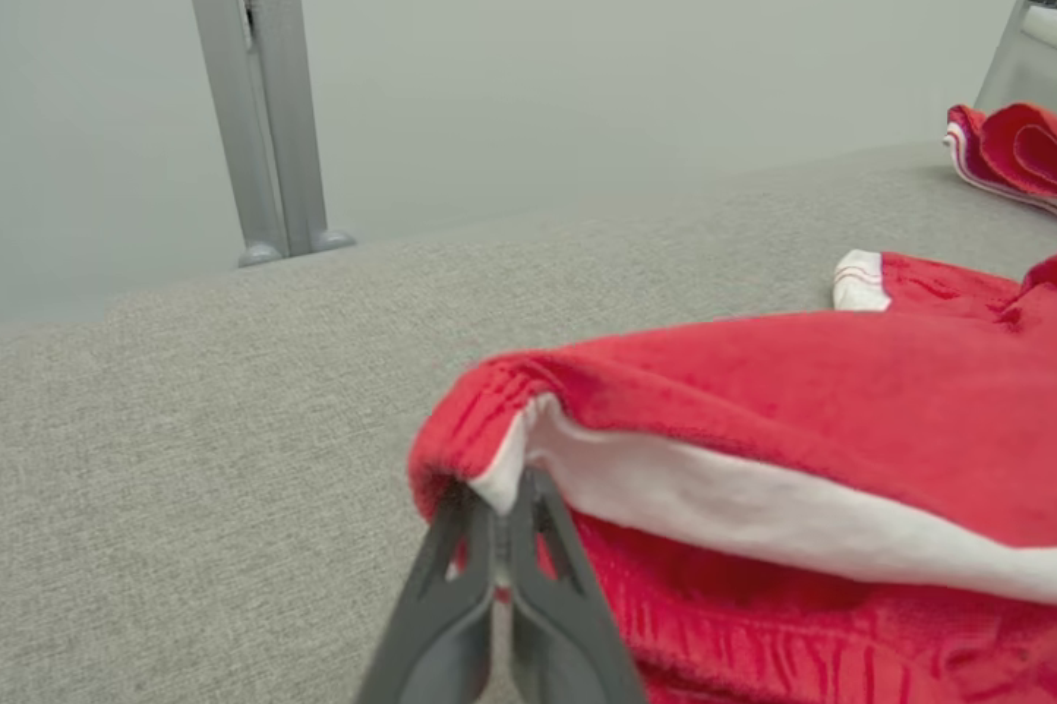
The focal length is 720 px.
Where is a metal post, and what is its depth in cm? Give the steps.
Pixel: (278, 92)
Edge pixels: (216, 106), (311, 89)
Size in pixels = sqrt((311 - 216)**2 + (106 - 89)**2) = 97 px
True size ~ 7.8 cm
Distance from the camera = focal length * true size / size in pixels = 720 * 7.8 / 97 = 57.9 cm
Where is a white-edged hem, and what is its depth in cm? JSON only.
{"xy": [499, 495], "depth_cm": 9.1}
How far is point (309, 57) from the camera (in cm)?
57.7
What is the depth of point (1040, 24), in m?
2.575
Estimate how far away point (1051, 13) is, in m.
2.621
